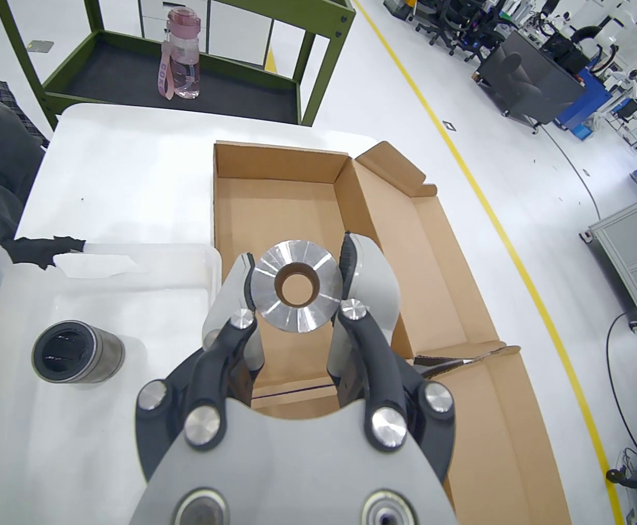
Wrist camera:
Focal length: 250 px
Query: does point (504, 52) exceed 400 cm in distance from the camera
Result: No
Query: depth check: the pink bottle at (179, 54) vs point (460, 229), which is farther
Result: Probably point (460, 229).
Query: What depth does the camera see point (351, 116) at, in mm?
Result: About 1614 mm.
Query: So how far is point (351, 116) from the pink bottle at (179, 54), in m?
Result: Straight line: 1.248 m.
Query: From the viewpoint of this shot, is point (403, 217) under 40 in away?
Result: Yes
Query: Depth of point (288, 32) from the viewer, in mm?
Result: Maybe 1915 mm.
